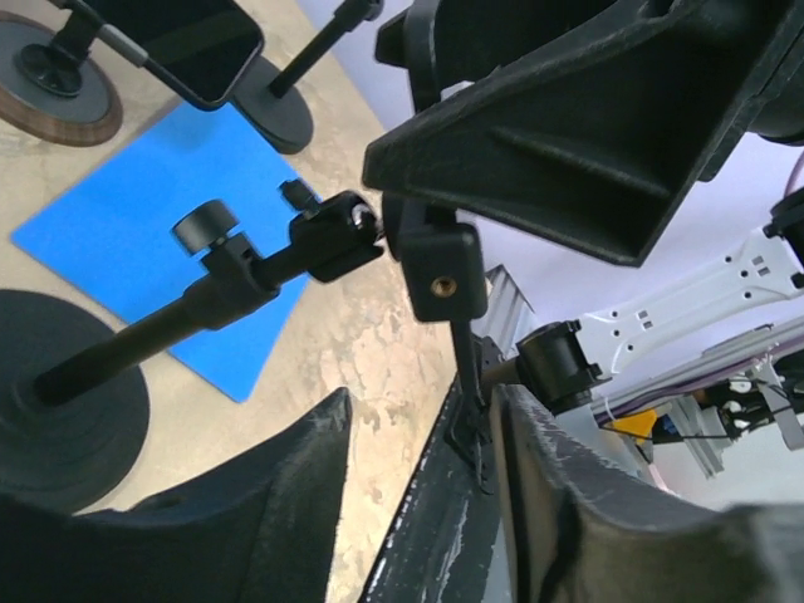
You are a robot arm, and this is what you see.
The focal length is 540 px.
With the black phone at (x=196, y=37) as the goal, is the required motion of the stand at (x=21, y=68) to the left or to the right in the image?
1: left 2: right
=> 2
Will the fingertips go beyond the stand at (x=21, y=68) if the gripper is pushed forward 100 millimeters?
1: No 2: Yes
=> 1
